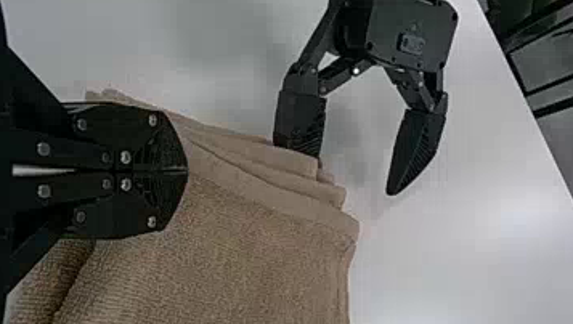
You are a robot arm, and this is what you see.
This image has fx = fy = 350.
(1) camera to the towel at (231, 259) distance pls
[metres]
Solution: 0.218
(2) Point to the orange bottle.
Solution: can't see any orange bottle
